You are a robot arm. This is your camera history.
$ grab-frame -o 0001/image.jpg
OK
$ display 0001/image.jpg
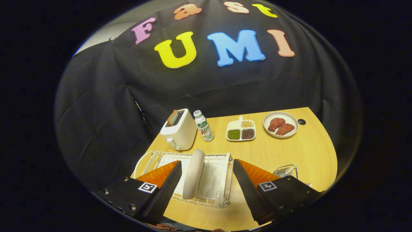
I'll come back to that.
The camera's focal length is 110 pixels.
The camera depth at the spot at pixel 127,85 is 72.7 cm.
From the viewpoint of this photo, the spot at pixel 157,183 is 7.7 cm away.
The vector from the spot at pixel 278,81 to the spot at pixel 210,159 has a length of 75.6 cm.
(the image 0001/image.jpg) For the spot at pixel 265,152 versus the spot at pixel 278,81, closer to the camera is the spot at pixel 265,152.
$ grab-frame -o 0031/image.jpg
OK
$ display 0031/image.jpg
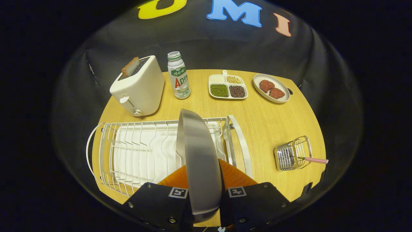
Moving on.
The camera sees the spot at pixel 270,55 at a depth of 51.8 cm.
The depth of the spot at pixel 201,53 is 50.4 cm.
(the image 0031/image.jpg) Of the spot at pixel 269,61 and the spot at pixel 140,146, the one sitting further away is the spot at pixel 269,61.
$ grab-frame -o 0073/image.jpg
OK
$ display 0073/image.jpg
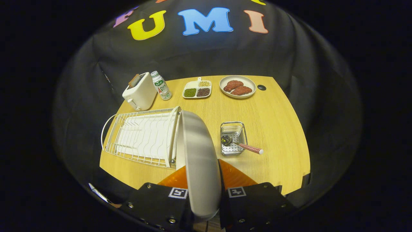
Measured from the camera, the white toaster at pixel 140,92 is 43.3 cm away.
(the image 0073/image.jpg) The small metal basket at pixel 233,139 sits 36.4 cm from the camera.
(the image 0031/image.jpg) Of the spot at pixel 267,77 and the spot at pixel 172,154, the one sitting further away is the spot at pixel 267,77.
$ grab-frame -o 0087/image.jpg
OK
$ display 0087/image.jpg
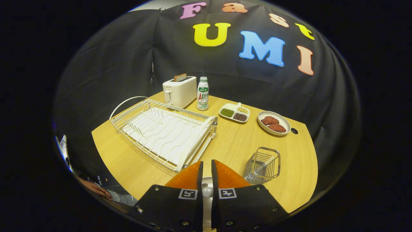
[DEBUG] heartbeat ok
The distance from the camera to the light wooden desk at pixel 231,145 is 37.5 cm.
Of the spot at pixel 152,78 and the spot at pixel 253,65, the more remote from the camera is the spot at pixel 152,78.
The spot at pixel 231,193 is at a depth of 6.1 cm.
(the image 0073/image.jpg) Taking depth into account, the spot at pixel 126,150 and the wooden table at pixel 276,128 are 70.9 cm apart.
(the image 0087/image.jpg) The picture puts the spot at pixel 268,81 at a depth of 65.1 cm.
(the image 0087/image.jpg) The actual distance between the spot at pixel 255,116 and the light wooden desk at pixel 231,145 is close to 29.1 cm.
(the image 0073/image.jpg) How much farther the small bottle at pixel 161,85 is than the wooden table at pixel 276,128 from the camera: 9.1 cm.
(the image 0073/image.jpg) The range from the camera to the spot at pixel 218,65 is 71.9 cm.
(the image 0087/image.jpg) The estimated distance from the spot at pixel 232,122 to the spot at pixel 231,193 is 45.0 cm.
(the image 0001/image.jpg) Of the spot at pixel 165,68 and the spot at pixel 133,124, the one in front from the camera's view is the spot at pixel 165,68.
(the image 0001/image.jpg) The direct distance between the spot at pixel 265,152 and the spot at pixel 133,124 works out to 105.6 cm.
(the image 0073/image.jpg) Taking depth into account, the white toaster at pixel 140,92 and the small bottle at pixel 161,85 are 11.7 cm apart.
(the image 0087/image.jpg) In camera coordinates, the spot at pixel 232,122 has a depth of 49.8 cm.
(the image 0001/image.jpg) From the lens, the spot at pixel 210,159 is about 43.2 cm away.
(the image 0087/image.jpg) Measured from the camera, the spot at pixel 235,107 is 59.9 cm away.
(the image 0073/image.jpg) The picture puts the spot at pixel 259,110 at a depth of 44.8 cm.
